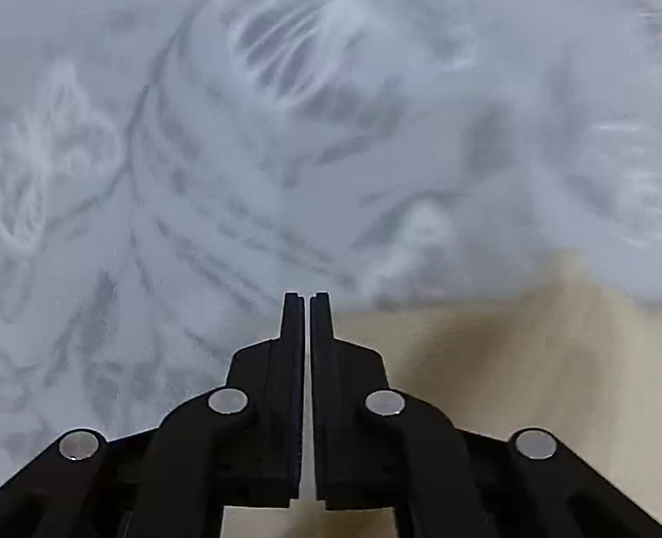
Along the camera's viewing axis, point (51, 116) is 0.158 metres out.
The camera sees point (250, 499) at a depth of 0.072 metres.
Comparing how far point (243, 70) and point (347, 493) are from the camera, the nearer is point (347, 493).
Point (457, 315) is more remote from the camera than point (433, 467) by 0.095 metres.
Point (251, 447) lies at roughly 0.076 metres from the camera.
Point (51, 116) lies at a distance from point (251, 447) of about 0.152 metres.
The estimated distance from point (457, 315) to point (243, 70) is 0.123 metres.
